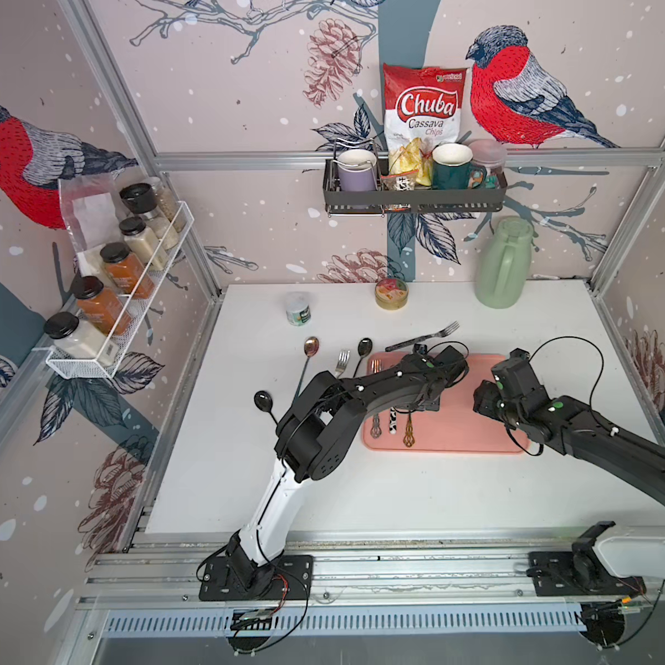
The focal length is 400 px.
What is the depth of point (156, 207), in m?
0.825
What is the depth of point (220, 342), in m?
1.121
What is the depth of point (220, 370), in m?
1.050
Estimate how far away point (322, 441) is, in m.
0.544
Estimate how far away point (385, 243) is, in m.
1.192
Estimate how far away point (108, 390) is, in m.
0.817
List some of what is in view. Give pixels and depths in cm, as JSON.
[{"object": "clear plastic bag", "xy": [91, 204], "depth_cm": 71.2}, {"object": "beige spice jar", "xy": [139, 240], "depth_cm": 77.0}, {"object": "clear acrylic spice rack", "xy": [89, 347], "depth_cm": 63.0}, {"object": "orange spice jar", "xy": [106, 311], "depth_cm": 67.5}, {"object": "red-orange spice jar", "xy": [127, 273], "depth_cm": 72.2}, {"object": "white spice jar front", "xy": [72, 336], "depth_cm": 60.9}]
